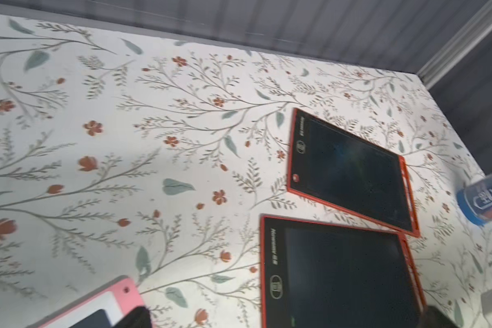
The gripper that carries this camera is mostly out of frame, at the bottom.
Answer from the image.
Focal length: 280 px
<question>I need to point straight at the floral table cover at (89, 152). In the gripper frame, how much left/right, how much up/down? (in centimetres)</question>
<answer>18.7 left and 2.3 down</answer>
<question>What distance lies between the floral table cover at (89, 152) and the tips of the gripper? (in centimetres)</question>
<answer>25.9</answer>
